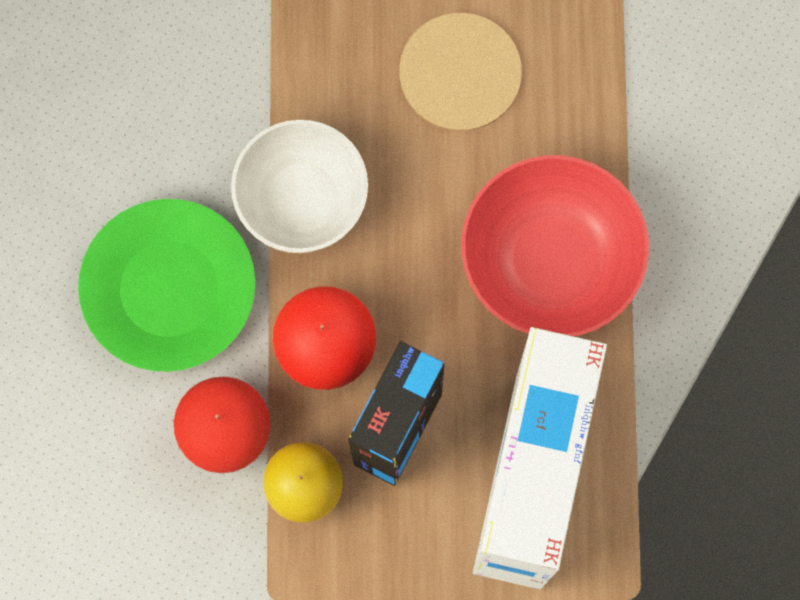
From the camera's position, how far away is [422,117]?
5.586 ft

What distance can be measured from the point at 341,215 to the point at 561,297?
19.2 cm

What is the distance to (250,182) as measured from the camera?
1675 millimetres

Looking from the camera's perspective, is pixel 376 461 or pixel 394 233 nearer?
pixel 376 461

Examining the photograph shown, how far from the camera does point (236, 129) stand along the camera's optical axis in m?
1.71

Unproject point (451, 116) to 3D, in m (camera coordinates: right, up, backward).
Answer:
(0.043, 0.152, -1.700)

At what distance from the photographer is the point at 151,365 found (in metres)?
1.65

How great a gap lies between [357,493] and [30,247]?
0.34 m

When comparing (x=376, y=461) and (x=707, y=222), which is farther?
(x=707, y=222)

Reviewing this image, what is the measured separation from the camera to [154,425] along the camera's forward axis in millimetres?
1655

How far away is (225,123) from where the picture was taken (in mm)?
1707

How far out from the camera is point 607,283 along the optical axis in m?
1.66

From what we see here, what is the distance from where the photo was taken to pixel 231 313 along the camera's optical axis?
1.66 metres

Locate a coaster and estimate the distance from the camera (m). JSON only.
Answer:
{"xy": [460, 71], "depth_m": 1.708}

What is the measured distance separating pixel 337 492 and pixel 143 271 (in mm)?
249

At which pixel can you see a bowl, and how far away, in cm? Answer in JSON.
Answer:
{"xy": [299, 186], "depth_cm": 168.9}

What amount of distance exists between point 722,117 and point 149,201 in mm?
480

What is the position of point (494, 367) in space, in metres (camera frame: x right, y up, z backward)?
(0.077, -0.055, -1.661)
